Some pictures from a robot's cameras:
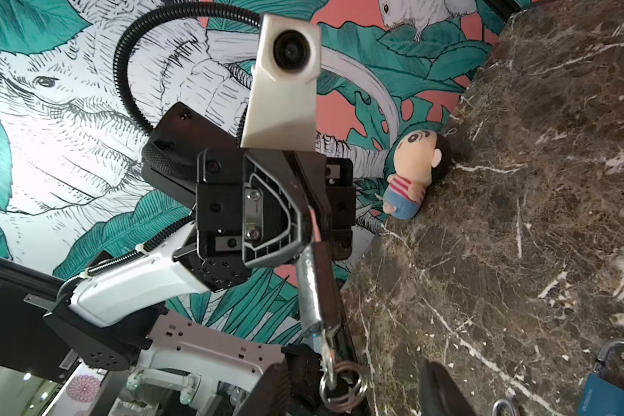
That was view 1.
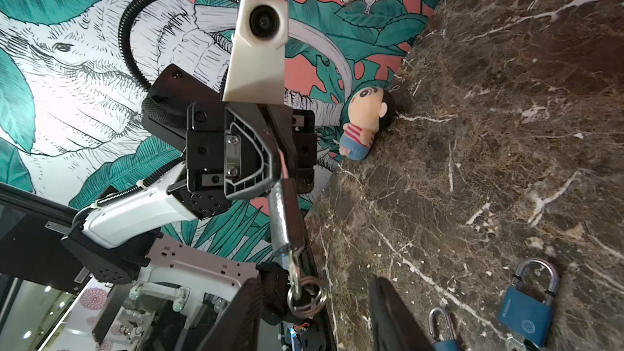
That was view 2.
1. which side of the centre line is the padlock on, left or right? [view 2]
right
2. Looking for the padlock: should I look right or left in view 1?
right
